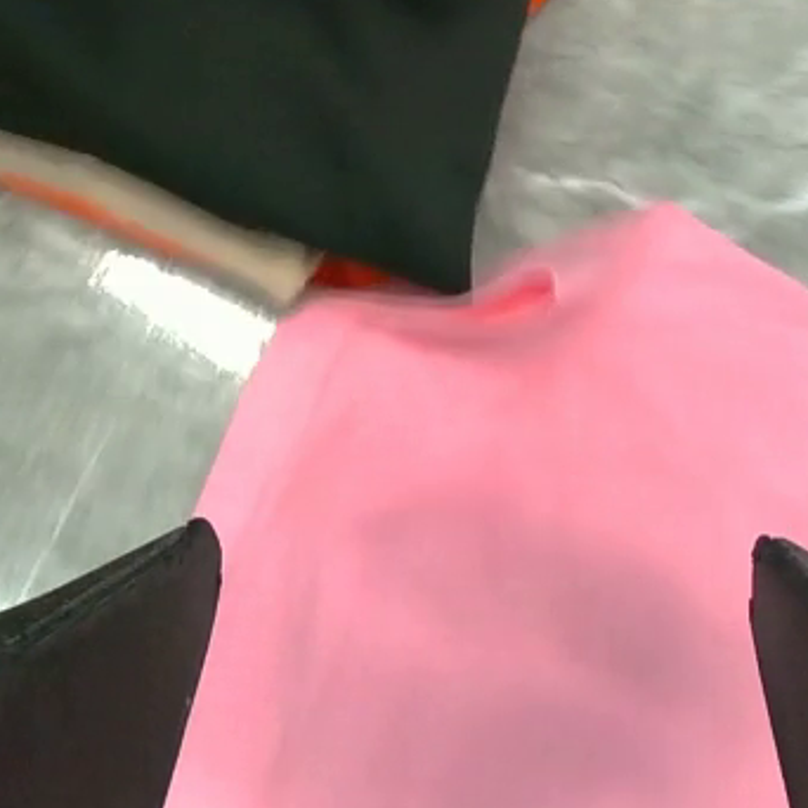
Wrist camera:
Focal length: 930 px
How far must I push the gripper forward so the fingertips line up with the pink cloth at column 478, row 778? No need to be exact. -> 29 mm
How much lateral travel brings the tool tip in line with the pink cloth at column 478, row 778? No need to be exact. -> left by 8 mm
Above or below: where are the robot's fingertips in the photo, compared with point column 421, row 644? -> above
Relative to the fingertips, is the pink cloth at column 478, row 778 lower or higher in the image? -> lower
